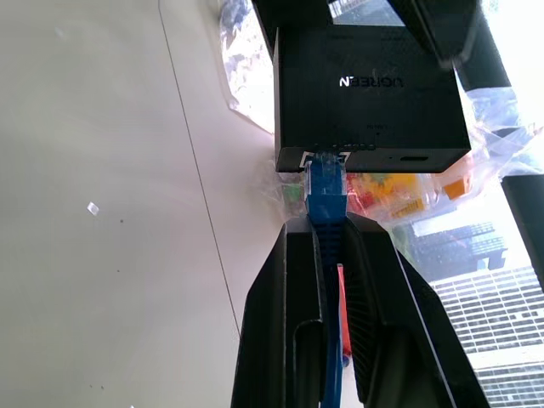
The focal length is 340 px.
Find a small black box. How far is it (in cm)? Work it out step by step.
Position in the image: (361, 93)
Edges: (275, 99), (460, 99)
Span in the image = 460 − 275 = 185 px
True span ≈ 5.3 cm
Distance = focal length × true span / span in the image = 340 × 5.3 / 185 = 9.7 cm
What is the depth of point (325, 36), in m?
0.102
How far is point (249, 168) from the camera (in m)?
0.367
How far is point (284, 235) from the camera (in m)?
0.085
